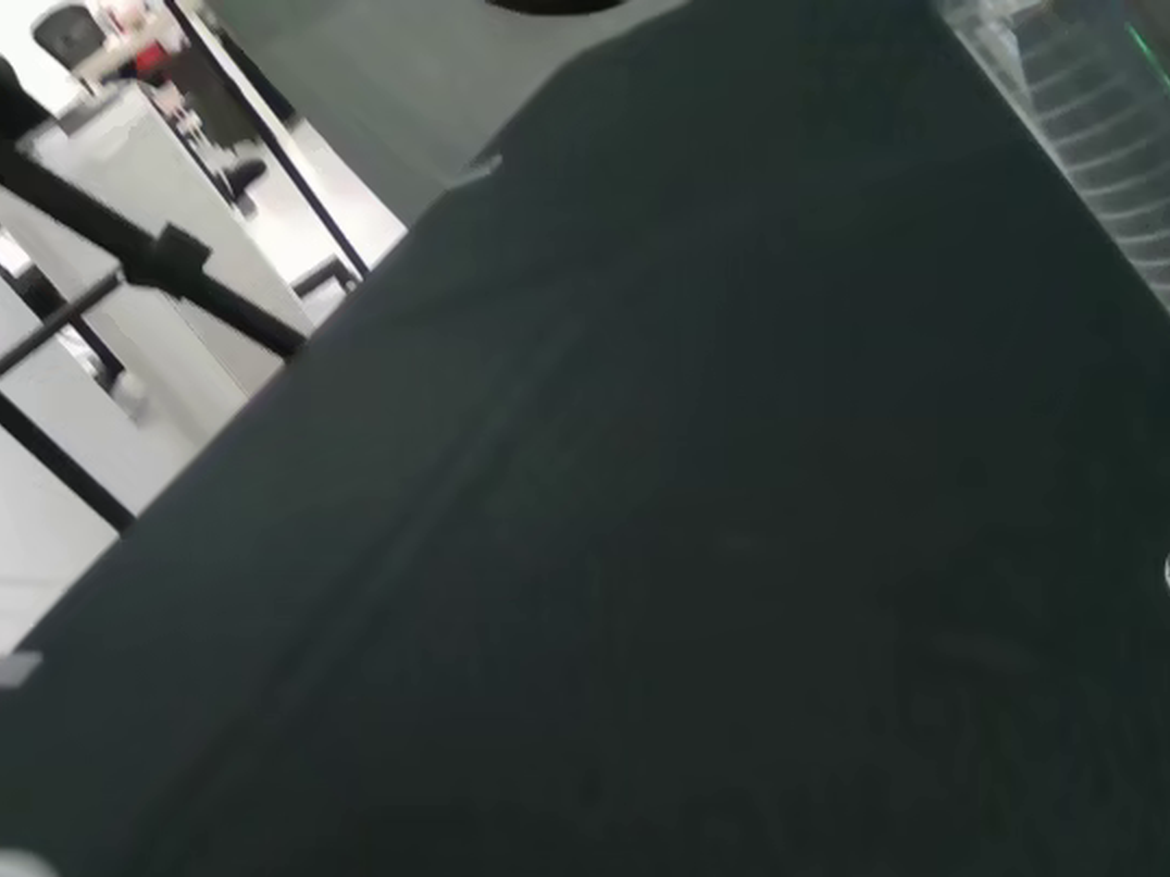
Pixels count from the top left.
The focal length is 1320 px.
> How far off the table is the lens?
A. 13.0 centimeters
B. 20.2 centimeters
B
